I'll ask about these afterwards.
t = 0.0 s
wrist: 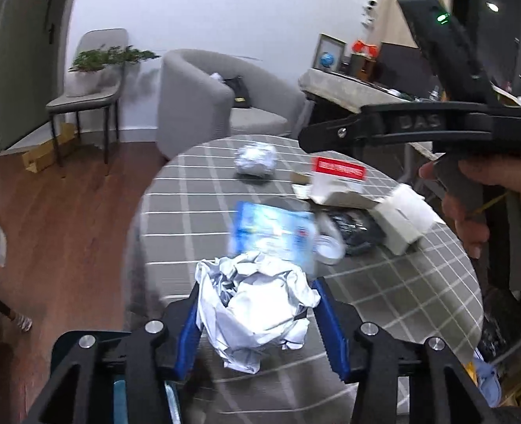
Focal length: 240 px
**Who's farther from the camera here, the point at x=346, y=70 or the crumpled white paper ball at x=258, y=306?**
The point at x=346, y=70 is the farther one.

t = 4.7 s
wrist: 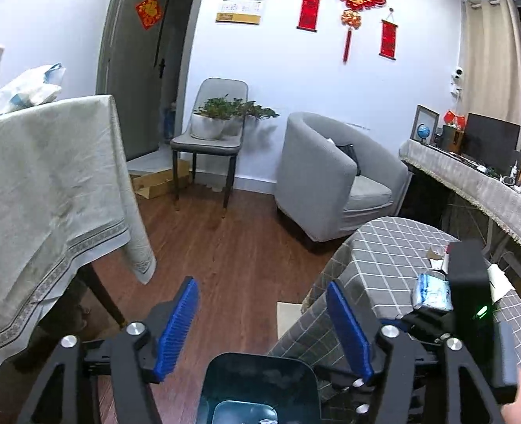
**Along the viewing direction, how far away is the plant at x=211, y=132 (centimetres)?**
Around 136.6 centimetres.

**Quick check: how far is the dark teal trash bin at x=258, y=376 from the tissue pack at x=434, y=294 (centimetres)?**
Looks like 42.0 centimetres.

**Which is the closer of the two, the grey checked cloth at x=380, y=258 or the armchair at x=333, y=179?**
That would be the grey checked cloth.

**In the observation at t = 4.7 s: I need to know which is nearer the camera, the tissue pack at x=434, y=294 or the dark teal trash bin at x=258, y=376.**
The closer one is the tissue pack.

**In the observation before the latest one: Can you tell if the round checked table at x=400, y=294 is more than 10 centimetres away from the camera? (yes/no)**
Yes

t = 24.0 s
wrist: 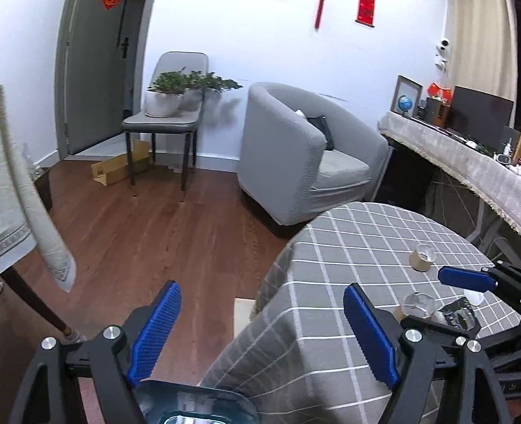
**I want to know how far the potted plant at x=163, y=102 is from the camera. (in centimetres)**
Approximately 111.1 centimetres.

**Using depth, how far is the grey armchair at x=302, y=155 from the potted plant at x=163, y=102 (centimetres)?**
I get 79.6 centimetres.

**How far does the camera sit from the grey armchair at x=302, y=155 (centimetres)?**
Roughly 88.9 centimetres from the viewpoint.

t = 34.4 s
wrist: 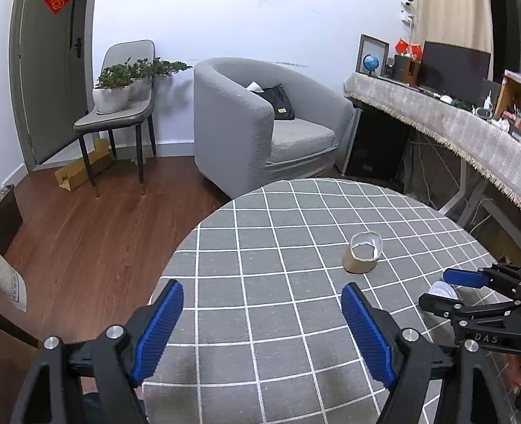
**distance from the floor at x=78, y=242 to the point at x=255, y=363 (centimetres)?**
Looks like 109.3 centimetres.

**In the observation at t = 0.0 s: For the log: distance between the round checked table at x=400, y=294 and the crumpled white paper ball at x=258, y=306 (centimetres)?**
That's roughly 18.2 centimetres.

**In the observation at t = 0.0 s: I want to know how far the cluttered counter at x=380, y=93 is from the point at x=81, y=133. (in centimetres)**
I'd say 189.3 centimetres.

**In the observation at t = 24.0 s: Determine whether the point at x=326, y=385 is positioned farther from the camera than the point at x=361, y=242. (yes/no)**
No

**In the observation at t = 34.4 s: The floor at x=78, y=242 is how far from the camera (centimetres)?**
Approximately 86.4 centimetres.

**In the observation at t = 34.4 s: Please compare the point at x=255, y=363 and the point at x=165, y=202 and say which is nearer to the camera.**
The point at x=255, y=363.

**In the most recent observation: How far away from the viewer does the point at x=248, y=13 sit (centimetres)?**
Around 108.7 centimetres.

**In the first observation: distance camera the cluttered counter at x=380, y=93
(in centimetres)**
Around 99.8 centimetres.

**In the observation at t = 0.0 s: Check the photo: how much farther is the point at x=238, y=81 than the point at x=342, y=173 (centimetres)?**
My estimate is 104.6 centimetres.

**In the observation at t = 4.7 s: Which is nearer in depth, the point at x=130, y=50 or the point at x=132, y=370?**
The point at x=132, y=370 is the nearer one.

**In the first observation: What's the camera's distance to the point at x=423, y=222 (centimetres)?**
Roughly 23.4 centimetres.

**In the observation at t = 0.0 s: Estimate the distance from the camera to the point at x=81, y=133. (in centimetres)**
Maybe 129.2 centimetres.

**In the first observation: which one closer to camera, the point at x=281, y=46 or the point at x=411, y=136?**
The closer one is the point at x=411, y=136.

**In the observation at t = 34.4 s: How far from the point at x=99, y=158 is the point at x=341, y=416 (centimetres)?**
~169.9 centimetres

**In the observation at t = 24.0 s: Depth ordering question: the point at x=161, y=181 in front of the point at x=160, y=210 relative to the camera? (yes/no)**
No

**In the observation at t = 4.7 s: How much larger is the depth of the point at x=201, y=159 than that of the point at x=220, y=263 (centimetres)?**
The gap is 71.0 centimetres.

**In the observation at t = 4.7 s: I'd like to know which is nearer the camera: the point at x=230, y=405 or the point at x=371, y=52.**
the point at x=230, y=405

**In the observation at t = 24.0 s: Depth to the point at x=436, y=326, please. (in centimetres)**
I'd estimate 10.5 centimetres.

